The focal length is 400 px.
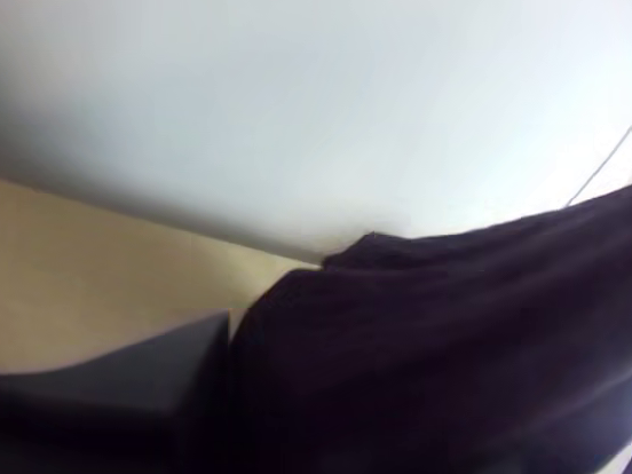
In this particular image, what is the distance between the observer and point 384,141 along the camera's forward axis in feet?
2.002

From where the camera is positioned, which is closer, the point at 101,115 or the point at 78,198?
the point at 101,115

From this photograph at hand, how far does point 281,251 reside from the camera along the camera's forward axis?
729 millimetres

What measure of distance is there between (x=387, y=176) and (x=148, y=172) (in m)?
0.394

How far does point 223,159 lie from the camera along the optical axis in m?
0.529

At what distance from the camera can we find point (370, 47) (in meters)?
0.472

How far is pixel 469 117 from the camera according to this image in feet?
2.077

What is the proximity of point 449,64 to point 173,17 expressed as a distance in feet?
1.301

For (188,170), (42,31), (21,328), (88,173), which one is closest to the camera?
(21,328)

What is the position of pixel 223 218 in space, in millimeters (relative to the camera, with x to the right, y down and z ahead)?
(-146, -30, 614)

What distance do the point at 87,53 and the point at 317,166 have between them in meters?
0.368

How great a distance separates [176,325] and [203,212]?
28.2cm

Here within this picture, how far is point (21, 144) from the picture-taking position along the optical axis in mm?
386

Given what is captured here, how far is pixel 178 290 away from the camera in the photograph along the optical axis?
14.40 inches

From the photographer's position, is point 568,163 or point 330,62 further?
point 568,163

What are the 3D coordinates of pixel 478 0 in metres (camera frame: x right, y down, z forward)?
(0.251, -0.327, 0.460)

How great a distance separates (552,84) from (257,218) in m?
0.630

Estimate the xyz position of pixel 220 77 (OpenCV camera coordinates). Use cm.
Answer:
(-10.9, -19.2, 43.6)

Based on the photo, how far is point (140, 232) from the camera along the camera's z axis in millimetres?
381

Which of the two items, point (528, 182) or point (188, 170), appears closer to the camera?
point (188, 170)

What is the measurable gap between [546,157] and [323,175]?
585 millimetres

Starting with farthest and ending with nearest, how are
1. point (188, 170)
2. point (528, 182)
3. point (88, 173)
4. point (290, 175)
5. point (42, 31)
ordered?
1. point (528, 182)
2. point (290, 175)
3. point (188, 170)
4. point (88, 173)
5. point (42, 31)

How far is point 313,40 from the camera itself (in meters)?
0.441
